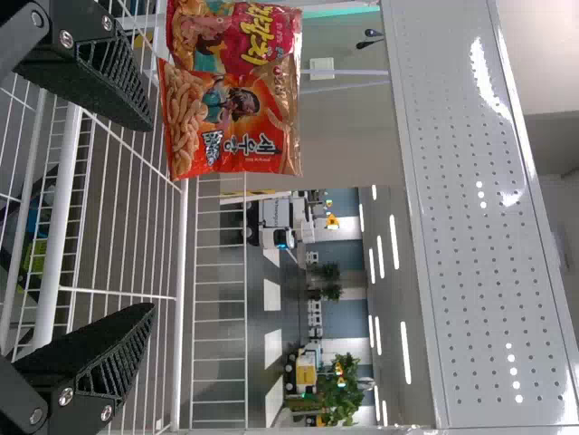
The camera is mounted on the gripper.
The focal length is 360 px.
distance from camera to the surface at 518,22?
(A) 2.690 m
(B) 1.717 m

B

Tell me: the surface at 537,19 or the surface at 436,118, which is nearer the camera?
(A) the surface at 436,118
(B) the surface at 537,19

A

Which is closer to the camera if you compare the surface at 441,34 and the surface at 526,37?
(A) the surface at 441,34
(B) the surface at 526,37

A

How far is the surface at 283,41 from me, looking through this camera?
(A) 0.560 m
(B) 1.072 m

A

